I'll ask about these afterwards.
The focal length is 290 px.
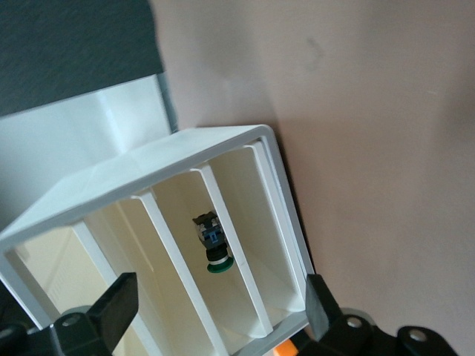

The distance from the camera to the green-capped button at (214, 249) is 38.9 cm.
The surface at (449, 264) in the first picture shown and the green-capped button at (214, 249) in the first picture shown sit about 26.6 cm from each other.
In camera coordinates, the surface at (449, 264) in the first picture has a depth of 19.5 cm.
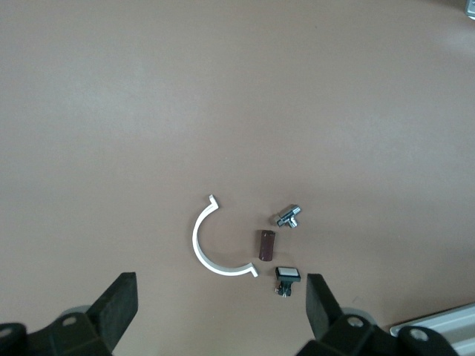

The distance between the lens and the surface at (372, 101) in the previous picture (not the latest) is 19.8 cm.
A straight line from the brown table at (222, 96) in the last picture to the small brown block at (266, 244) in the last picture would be 31.7 cm long.
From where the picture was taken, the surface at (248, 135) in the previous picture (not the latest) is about 31.3 cm away.
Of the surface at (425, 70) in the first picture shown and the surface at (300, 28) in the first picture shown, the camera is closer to the surface at (425, 70) in the first picture shown.
